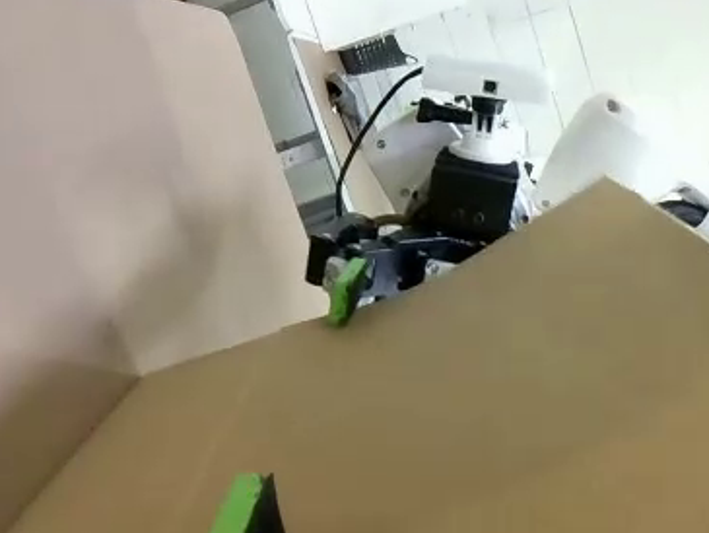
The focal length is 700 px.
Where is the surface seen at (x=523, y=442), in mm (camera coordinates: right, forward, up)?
(37, 148, -39)

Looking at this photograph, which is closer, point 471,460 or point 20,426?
point 471,460

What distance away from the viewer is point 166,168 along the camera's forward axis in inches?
18.50

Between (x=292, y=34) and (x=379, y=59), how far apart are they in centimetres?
83.8

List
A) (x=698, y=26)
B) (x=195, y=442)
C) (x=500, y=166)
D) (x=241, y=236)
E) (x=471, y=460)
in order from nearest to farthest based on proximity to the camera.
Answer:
(x=471, y=460) → (x=195, y=442) → (x=500, y=166) → (x=241, y=236) → (x=698, y=26)

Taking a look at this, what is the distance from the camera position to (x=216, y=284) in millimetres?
498

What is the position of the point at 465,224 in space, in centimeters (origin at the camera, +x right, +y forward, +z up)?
(6.3, 39.9, 2.4)

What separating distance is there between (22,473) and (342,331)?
14.4 cm

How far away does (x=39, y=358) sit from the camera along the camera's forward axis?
0.28m

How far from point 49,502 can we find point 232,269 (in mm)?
312

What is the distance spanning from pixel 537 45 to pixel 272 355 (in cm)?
294.5

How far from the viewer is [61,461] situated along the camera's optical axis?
0.894 ft

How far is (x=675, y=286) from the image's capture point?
7.19 inches

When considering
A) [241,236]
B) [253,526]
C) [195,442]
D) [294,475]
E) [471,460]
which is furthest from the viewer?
[241,236]

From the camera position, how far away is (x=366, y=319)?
0.30m

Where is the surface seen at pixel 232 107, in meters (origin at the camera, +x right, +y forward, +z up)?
(-0.119, 0.657, 0.151)

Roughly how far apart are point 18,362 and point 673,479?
0.812ft

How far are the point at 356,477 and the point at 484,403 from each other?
3.8 cm

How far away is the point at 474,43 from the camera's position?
296.3cm

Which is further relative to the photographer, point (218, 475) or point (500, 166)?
point (500, 166)

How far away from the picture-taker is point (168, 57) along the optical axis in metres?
0.52

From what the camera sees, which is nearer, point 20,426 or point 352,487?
point 352,487

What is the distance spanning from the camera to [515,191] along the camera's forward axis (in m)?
0.39
